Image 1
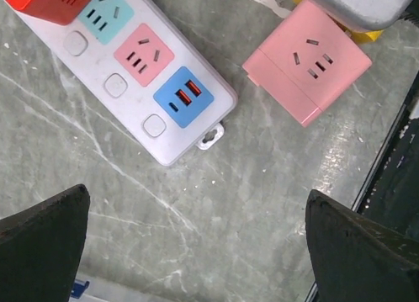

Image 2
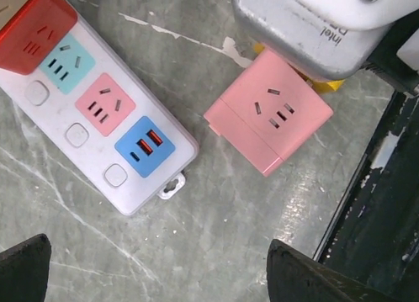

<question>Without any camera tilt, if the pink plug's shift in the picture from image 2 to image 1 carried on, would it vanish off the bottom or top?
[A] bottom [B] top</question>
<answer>B</answer>
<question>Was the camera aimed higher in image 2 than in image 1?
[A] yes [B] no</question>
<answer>A</answer>
